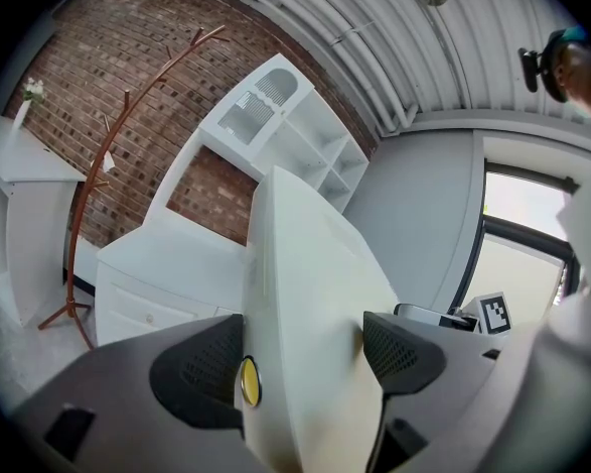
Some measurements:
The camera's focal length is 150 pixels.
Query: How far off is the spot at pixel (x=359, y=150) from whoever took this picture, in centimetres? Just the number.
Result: 103
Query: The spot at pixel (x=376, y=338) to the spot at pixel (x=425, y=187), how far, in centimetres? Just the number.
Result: 142
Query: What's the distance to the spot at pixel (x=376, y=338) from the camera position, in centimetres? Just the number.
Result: 7
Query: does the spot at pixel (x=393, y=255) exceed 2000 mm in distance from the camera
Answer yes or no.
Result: No
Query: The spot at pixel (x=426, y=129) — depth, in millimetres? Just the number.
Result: 1057
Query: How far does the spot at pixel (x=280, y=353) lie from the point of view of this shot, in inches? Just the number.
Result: 2
